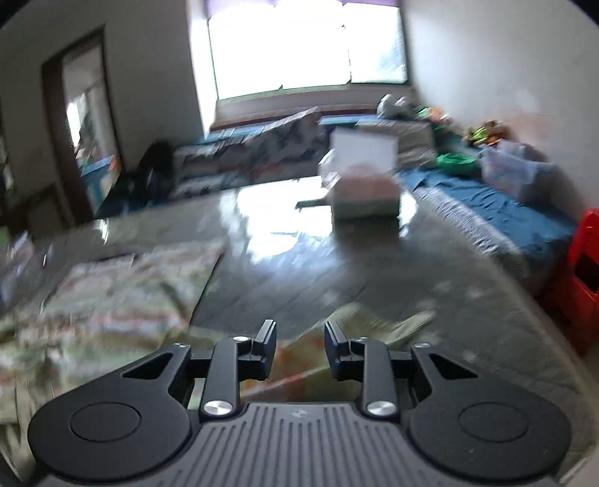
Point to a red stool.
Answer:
(580, 273)

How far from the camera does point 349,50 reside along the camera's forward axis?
229.3 cm

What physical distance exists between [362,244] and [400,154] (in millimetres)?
1760

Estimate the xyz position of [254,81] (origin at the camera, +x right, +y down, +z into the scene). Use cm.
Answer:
(-45.9, -183.3, 242.6)

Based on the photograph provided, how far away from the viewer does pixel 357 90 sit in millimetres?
2428

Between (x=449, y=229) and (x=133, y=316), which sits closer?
(x=133, y=316)

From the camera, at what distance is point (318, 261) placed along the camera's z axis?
0.35m

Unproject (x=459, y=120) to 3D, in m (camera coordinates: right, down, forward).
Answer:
(1.333, -1.151, 1.817)

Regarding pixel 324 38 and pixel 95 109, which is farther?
pixel 95 109

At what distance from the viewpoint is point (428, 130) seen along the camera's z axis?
1.85m

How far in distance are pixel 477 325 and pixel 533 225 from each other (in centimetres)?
113.6

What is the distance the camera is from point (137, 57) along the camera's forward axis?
4.983 feet

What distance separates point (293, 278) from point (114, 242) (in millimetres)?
434

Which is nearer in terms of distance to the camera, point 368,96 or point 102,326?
point 102,326

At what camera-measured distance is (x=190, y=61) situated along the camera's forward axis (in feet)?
5.39

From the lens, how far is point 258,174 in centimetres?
185.0

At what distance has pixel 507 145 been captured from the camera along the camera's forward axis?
1133 mm

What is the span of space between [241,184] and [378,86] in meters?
1.88

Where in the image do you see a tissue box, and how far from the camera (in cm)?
[365,191], 42.7 cm
